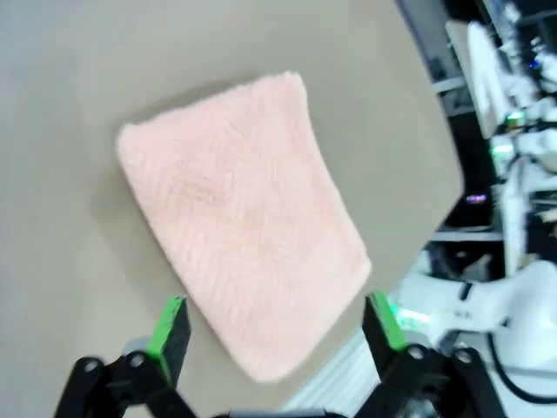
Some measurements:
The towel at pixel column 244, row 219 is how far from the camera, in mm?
270
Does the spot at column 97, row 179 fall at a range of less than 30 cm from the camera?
yes
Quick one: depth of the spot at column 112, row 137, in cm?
25.3
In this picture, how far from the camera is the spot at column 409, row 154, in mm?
546
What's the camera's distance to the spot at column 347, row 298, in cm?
32.7
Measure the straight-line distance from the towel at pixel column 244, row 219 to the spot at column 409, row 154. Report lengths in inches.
16.0
